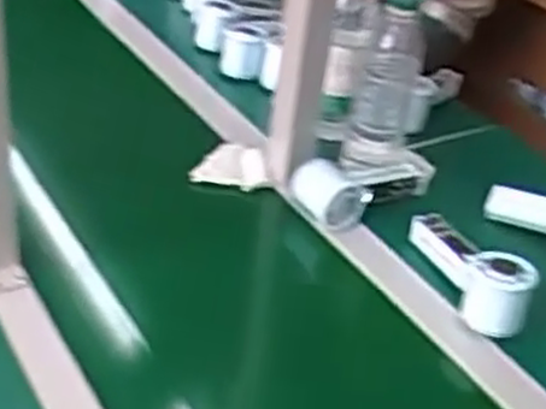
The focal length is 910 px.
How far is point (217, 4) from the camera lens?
122.3 cm

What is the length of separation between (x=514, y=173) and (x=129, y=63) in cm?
51.3

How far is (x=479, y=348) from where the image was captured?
82.5cm

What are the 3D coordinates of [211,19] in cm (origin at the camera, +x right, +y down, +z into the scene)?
(-8.1, -24.4, 119.2)

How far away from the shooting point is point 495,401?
2.700 ft

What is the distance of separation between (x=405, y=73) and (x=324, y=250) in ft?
0.685

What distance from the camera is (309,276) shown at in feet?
3.151

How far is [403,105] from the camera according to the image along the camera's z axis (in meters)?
0.958

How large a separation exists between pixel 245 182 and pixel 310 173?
0.070 metres

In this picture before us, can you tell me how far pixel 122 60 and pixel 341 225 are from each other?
45.4 cm

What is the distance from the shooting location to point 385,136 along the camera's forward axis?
3.322ft

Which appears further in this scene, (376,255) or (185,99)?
(185,99)

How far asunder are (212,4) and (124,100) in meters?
0.180

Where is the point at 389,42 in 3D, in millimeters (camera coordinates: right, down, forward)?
(119, -166, 942)

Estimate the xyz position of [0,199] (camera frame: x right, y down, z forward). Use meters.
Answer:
(-0.241, -0.005, 0.789)

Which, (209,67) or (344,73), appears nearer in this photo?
(344,73)

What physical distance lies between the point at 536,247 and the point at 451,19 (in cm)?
103.1

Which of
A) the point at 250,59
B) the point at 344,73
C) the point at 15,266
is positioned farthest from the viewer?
the point at 250,59

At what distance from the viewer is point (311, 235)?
927 mm

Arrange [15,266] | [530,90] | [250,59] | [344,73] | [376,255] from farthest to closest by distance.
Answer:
1. [530,90]
2. [250,59]
3. [344,73]
4. [376,255]
5. [15,266]

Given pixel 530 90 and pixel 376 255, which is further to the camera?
pixel 530 90

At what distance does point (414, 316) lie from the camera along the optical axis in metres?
0.847

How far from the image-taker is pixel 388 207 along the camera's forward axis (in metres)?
0.964
